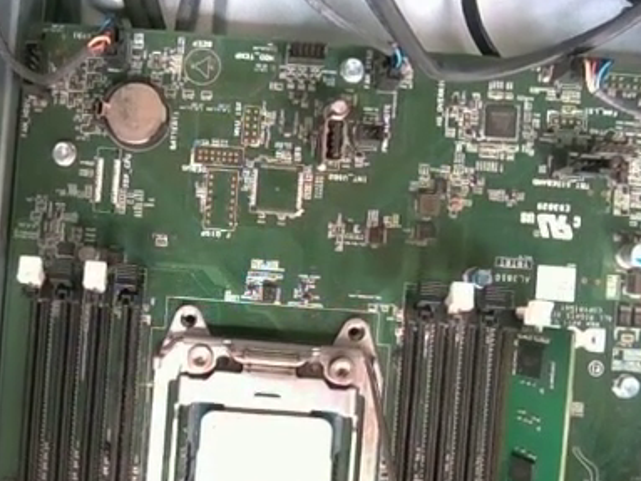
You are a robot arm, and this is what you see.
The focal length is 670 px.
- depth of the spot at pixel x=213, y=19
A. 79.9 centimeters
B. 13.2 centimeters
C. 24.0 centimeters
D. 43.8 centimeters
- C
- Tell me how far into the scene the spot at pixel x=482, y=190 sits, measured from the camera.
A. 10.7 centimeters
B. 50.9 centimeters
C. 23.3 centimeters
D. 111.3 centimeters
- C
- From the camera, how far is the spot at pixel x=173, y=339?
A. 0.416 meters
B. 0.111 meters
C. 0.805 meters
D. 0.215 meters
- D
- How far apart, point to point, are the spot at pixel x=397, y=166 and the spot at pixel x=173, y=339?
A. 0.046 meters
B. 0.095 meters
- B
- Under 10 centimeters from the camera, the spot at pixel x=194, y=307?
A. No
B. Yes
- A
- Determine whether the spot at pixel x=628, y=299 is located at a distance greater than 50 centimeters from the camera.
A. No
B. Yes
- A
